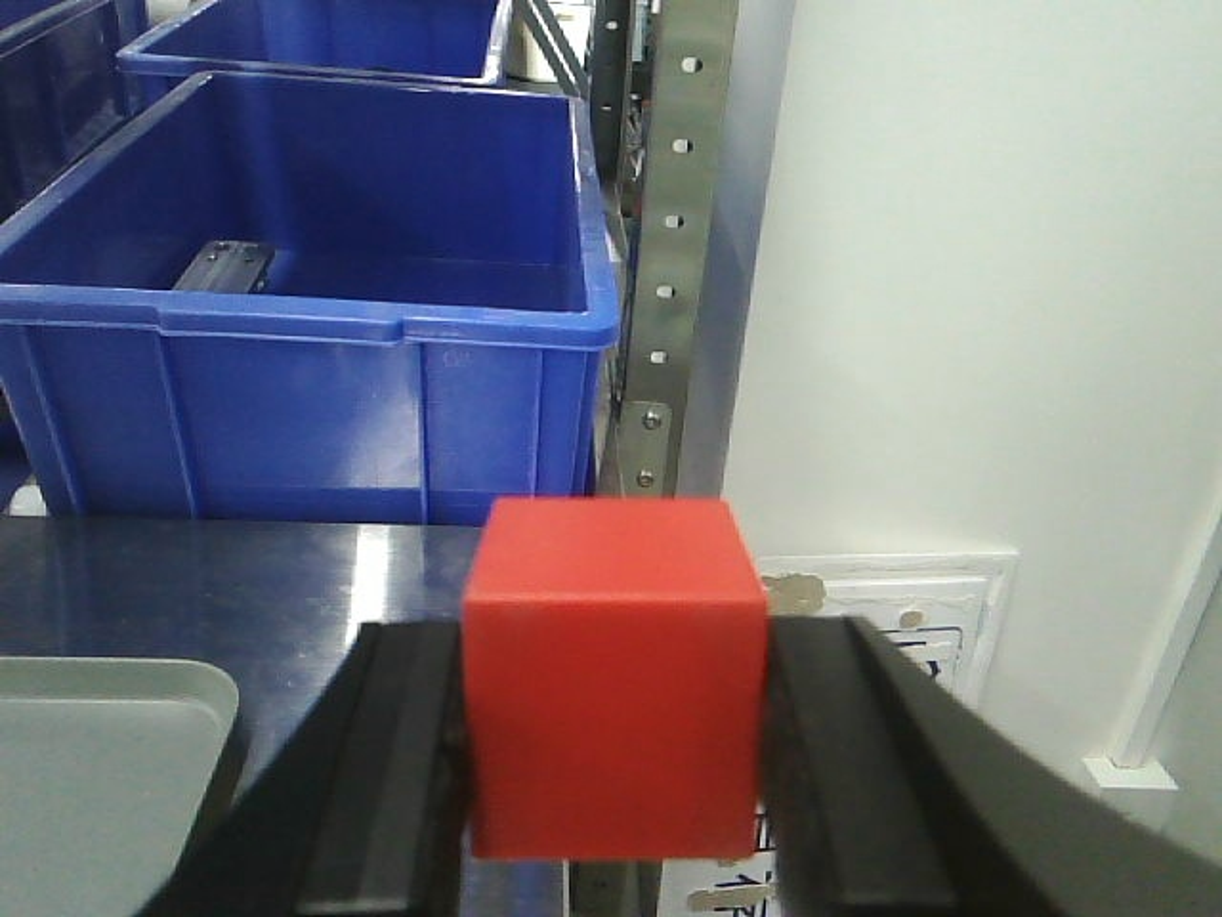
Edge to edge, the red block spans thirty-three millimetres.
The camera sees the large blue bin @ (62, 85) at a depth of one thousand thirty-three millimetres.
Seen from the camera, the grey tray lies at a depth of three hundred eighty-nine millimetres.
